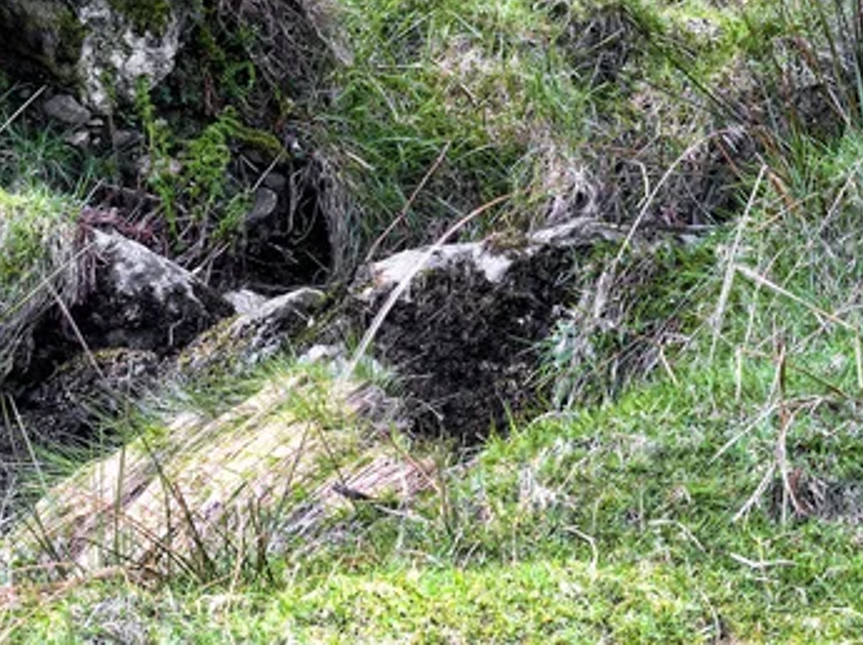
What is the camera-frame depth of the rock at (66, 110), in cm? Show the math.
Opposite edges: (43, 100), (90, 121)
Physical size across the view ≈ 15.4 cm
Size in pixels = sqrt((90 - 43)^2 + (121 - 100)^2) = 51 px
Focal length ≈ 3920 px
Distance from the camera = focal length * physical size / size in pixels = 3920 * 15.4 / 51 = 1183.7 cm
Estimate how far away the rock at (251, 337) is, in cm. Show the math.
Opposite edges: (176, 367), (326, 294)
Physical size across the view ≈ 40.2 cm
Size in pixels = sqrt((326 - 176)^2 + (367 - 294)^2) = 167 px
Distance from the camera = focal length * physical size / size in pixels = 3920 * 40.2 / 167 = 943.6 cm
